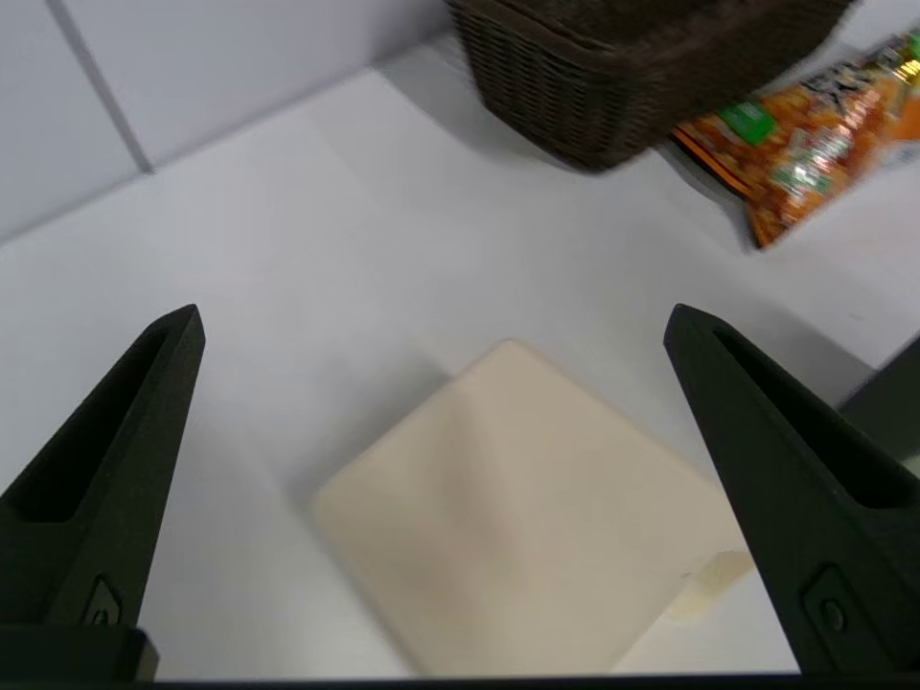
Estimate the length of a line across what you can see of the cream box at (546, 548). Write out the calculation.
Real size ≈ 10.7 cm
Endpoints: (426, 399), (629, 652)
Size in pixels = √((629 − 426)² + (652 − 399)²) = 324 px
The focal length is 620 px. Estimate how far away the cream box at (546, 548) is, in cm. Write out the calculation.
Distance = focal length × real size ÷ size in pixels = 620 × 10.7 ÷ 324 = 20.5 cm
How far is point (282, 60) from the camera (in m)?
0.472
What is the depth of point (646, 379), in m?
0.333
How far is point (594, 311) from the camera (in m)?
0.361
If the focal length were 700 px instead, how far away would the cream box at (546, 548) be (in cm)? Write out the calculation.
Distance = focal length × real size ÷ size in pixels = 700 × 10.7 ÷ 324 = 23.1 cm
